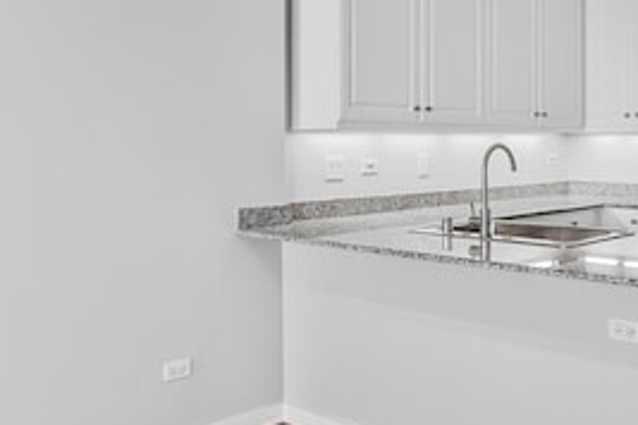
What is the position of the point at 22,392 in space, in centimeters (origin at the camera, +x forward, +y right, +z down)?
(306, -98, 60)

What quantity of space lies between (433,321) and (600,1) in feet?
9.24

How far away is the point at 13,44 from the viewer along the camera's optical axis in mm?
2927

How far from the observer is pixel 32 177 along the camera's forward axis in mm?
3015

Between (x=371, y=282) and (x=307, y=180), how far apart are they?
78cm

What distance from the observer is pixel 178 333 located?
3441 mm

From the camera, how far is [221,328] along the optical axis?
11.7 ft

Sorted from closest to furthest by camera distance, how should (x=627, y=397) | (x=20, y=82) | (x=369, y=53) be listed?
(x=627, y=397)
(x=20, y=82)
(x=369, y=53)

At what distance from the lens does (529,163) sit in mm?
5148

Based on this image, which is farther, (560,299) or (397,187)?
(397,187)

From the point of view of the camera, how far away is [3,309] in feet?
9.81

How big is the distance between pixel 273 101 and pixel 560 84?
2.04 meters

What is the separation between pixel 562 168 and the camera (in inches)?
213

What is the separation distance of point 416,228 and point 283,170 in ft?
2.18

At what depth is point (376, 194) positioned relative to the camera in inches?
167

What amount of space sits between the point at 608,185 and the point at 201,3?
10.3 feet

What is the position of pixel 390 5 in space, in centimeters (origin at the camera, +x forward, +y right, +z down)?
(368, 34, -97)

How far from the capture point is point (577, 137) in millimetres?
5372

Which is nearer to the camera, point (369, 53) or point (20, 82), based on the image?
point (20, 82)

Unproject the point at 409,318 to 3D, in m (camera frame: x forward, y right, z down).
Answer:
(3.17, 0.37, 0.41)

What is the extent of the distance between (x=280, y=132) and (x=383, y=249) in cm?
97

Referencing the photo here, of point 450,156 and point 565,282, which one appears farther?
point 450,156

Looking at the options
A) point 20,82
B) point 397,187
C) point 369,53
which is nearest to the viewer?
point 20,82
